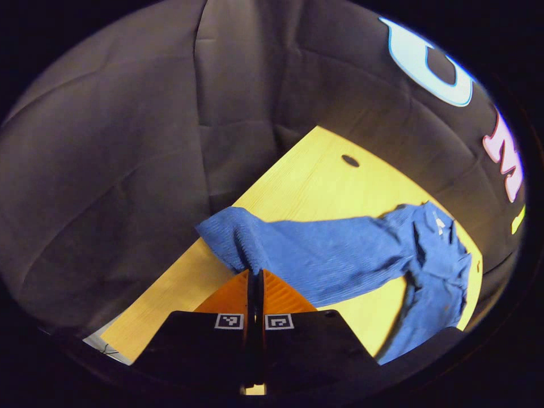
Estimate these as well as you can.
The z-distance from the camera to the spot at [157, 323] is 12.8cm.
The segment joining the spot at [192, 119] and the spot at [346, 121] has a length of 42.0cm.
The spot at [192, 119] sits 37.9cm from the camera.
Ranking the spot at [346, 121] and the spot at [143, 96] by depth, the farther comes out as the spot at [346, 121].
